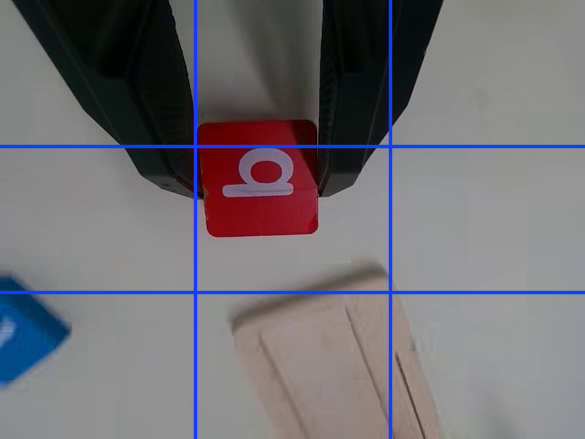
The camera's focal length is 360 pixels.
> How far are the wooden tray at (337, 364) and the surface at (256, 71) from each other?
Just about 10.6 centimeters.
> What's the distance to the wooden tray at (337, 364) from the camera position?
Estimated at 13.6 centimeters.
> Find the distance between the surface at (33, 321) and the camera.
Close to 12.0 centimeters.
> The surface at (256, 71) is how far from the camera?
Around 10.6 centimeters.
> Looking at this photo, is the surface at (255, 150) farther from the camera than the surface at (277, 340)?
No.
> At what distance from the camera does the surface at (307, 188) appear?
Somewhere near 9.7 centimeters.
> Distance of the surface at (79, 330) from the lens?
I'd say 12.9 centimeters.
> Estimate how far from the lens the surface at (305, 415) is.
Its depth is about 14.0 centimeters.
